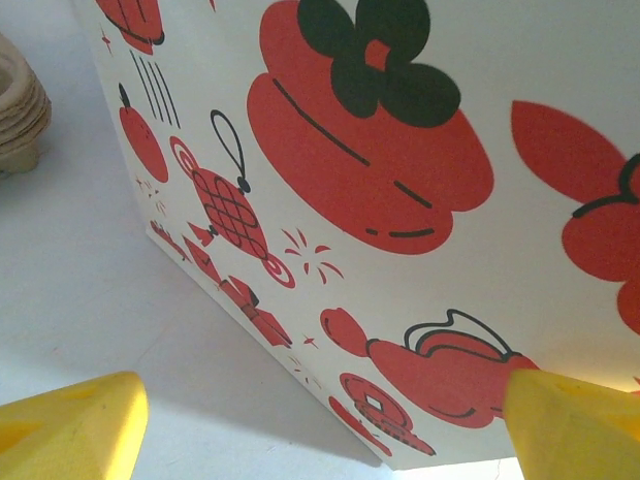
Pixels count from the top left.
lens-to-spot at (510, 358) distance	10.0 centimeters
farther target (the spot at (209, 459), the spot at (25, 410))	The spot at (209, 459)
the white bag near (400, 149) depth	8.4 centimeters
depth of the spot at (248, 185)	13.5 centimeters
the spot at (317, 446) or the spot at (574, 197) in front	The spot at (574, 197)
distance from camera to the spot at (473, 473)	22.7 centimeters
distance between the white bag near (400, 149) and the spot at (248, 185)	6.5 centimeters
